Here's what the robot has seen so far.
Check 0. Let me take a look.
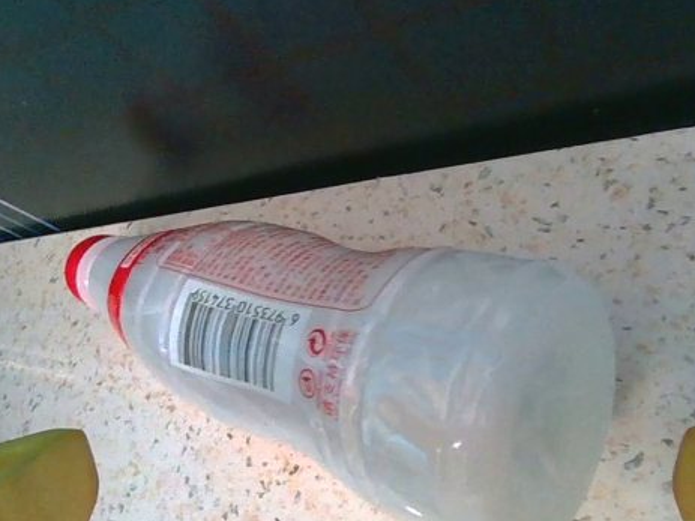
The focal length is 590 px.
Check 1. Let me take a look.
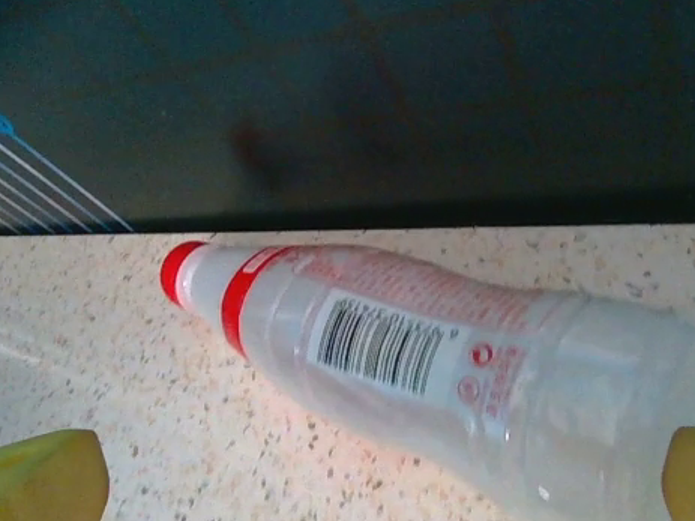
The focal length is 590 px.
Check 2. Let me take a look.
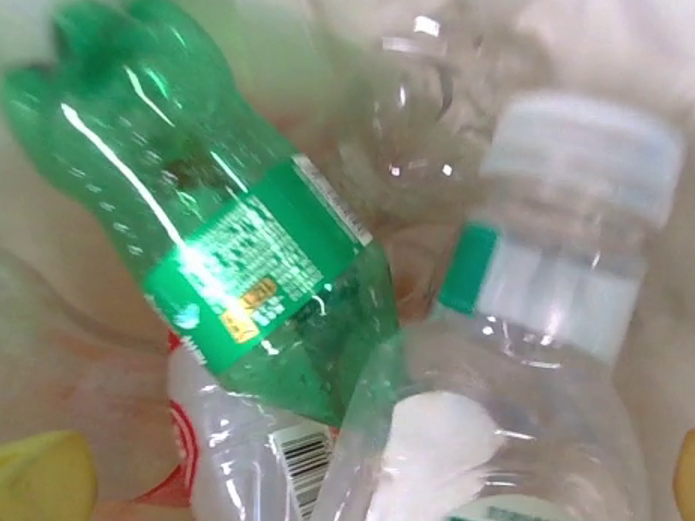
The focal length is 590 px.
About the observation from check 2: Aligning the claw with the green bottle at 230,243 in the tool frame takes 4 centimeters left and 0 centimeters up.
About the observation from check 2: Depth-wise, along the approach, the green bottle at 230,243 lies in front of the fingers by 7 centimeters.
